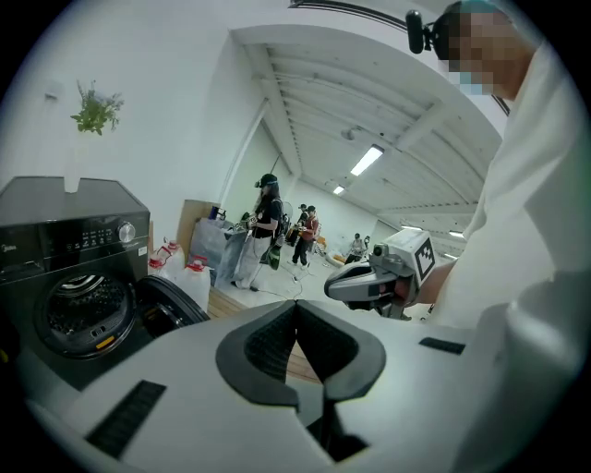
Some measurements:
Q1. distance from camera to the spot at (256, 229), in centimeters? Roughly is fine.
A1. The spot at (256, 229) is at a depth of 172 cm.

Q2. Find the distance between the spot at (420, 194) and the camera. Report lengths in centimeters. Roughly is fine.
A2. The distance between the lens and the spot at (420, 194) is 244 cm.

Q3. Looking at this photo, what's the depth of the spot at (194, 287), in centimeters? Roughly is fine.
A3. From the viewpoint of this photo, the spot at (194, 287) is 83 cm away.

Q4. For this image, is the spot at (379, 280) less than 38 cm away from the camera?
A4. Yes.

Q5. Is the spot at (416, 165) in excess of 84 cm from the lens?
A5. Yes.

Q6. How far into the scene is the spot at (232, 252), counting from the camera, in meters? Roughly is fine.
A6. The spot at (232, 252) has a depth from the camera of 1.66 m.

